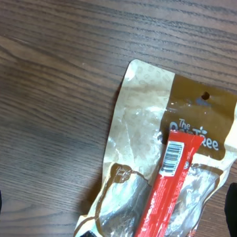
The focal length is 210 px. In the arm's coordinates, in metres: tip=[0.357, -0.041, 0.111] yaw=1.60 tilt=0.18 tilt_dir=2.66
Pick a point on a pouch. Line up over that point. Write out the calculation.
Pouch: at (142, 125)
Where the gripper would land: (98, 117)
Offset right in the picture ≈ 0.040 m
Offset up in the picture ≈ -0.004 m
Picture right, in the arm's axes = (cos(yaw), sin(yaw)) = (cos(1.60), sin(1.60)) = (-0.029, 1.000)
Picture up, in the arm's axes = (-sin(yaw), cos(yaw)) = (-1.000, -0.029)
Move = offset right * picture right + offset up * picture up = 0.040 * (-0.029, 1.000) + (-0.004) * (-1.000, -0.029) = (0.003, 0.040) m
Target = tip + move = (0.357, -0.041) + (0.003, 0.040) = (0.360, -0.001) m
Length of the move = sqrt(0.003^2 + 0.040^2) = 0.040 m
Lined up already (within 0.02 m)? 0.040 >= 0.02, so no
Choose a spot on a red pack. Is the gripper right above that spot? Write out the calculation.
Red pack: at (174, 159)
Where the gripper would land: (98, 117)
Offset right in the picture ≈ 0.064 m
Offset up in the picture ≈ -0.029 m
Picture right, in the arm's axes = (cos(yaw), sin(yaw)) = (cos(1.60), sin(1.60)) = (-0.029, 1.000)
Picture up, in the arm's axes = (-sin(yaw), cos(yaw)) = (-1.000, -0.029)
Move = offset right * picture right + offset up * picture up = 0.064 * (-0.029, 1.000) + (-0.029) * (-1.000, -0.029) = (0.027, 0.065) m
Target = tip + move = (0.357, -0.041) + (0.027, 0.065) = (0.384, 0.024) m
Length of the move = sqrt(0.027^2 + 0.065^2) = 0.070 m
Lined up (within 0.02 m)? 0.070 >= 0.02, so no
